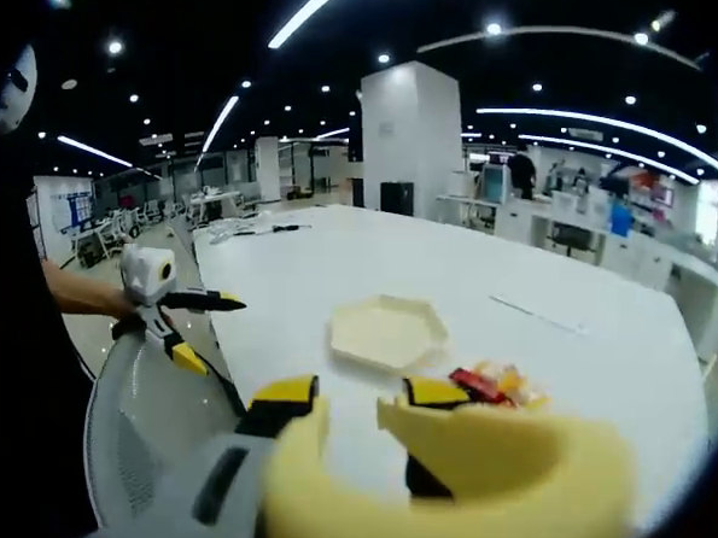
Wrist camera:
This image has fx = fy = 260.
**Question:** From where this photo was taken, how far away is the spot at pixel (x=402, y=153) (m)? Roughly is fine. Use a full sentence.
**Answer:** The camera sees the spot at pixel (x=402, y=153) at a depth of 2.9 meters.

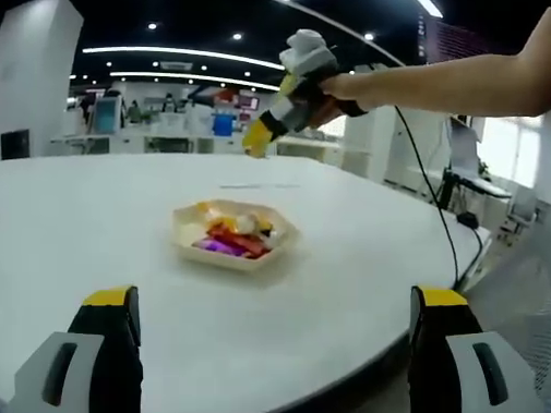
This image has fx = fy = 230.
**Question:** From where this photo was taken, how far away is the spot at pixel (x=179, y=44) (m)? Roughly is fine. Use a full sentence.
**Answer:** The camera sees the spot at pixel (x=179, y=44) at a depth of 3.6 meters.

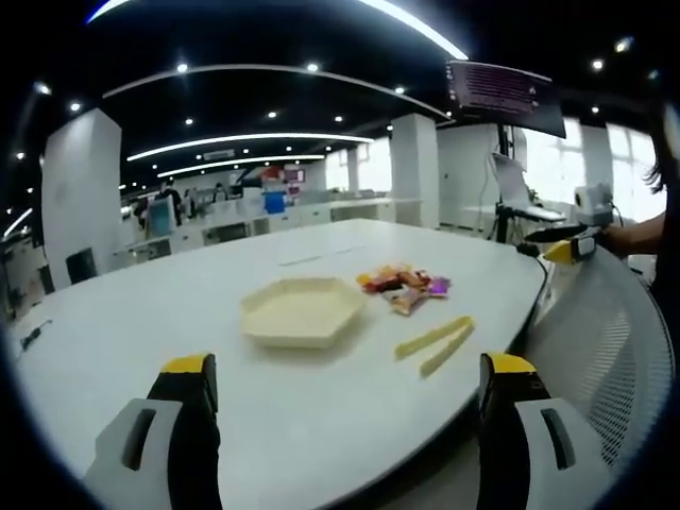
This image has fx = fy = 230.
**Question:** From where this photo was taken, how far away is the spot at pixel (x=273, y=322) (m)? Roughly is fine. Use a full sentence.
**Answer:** The camera sees the spot at pixel (x=273, y=322) at a depth of 0.3 meters.

